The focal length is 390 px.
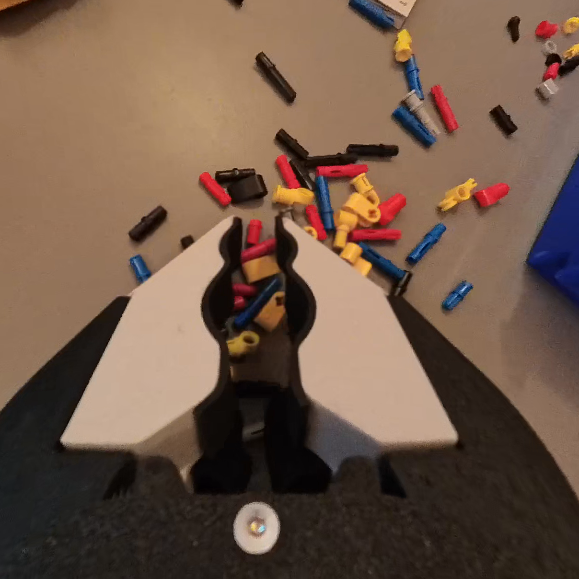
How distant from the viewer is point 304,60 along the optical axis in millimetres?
171

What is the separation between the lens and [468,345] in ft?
0.596

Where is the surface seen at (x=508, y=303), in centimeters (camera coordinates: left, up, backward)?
(-10.2, -0.5, -19.1)

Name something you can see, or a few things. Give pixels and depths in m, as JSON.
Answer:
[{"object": "bare worktop", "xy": [13, 121], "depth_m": 0.130}]

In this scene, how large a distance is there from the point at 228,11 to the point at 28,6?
0.080m

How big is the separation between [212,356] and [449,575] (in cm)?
5.0

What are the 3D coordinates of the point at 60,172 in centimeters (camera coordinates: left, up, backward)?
(8.5, 4.4, -13.4)

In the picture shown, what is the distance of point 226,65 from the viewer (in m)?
0.159

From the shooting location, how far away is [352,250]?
0.161m

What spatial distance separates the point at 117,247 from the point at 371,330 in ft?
0.324

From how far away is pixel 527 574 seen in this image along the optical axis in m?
0.050

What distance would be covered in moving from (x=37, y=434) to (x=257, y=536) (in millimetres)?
40

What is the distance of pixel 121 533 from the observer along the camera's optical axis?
0.165ft

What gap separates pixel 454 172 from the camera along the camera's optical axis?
0.191m

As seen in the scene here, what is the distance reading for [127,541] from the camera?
4.9 centimetres
